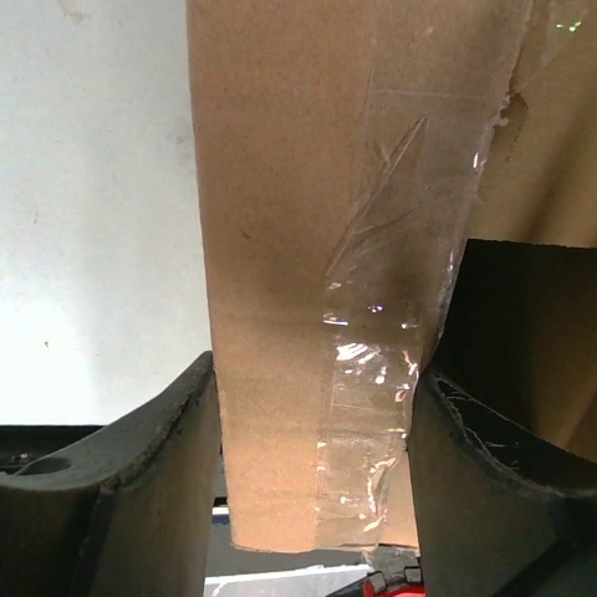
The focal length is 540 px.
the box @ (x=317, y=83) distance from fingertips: 8.3cm
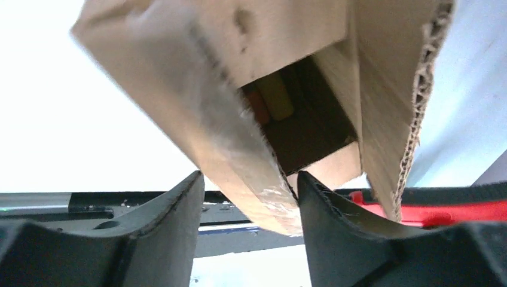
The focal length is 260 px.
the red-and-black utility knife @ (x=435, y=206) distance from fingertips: 15.0cm
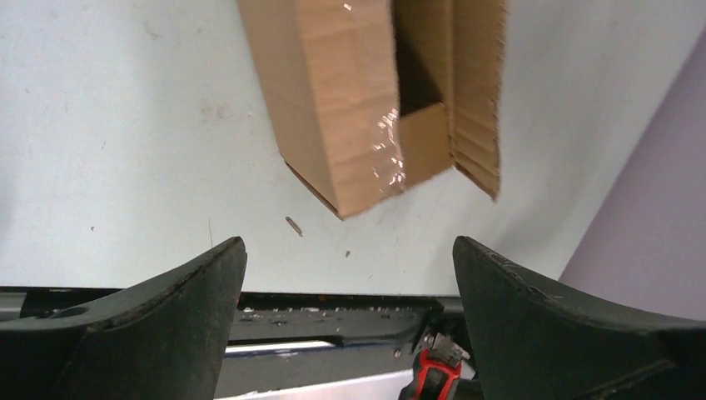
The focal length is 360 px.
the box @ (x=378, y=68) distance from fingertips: 10.1cm
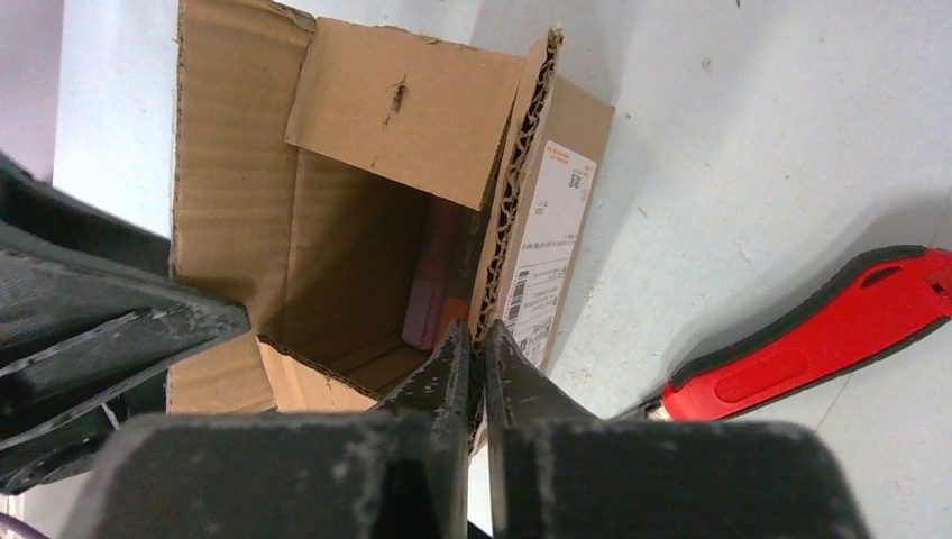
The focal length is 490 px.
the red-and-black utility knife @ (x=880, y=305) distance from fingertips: 18.1cm
